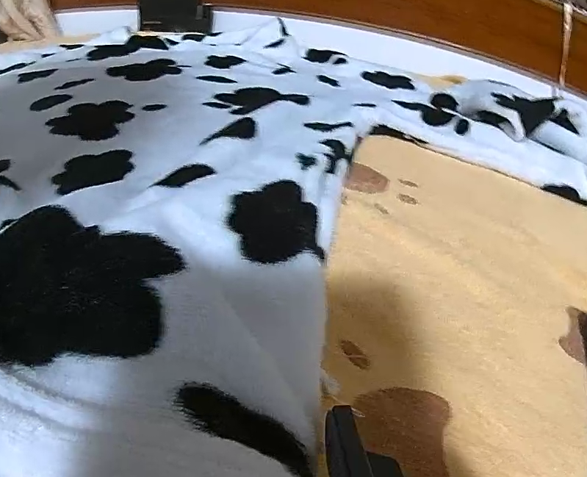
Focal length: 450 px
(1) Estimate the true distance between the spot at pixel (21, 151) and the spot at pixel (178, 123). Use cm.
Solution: 10.4
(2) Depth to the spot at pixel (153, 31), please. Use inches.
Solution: 25.0
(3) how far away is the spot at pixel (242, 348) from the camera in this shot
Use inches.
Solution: 4.3
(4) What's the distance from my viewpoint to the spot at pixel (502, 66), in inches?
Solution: 22.2
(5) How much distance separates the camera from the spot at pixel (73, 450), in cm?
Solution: 7.7
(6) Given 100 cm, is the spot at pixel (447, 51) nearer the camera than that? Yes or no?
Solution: yes
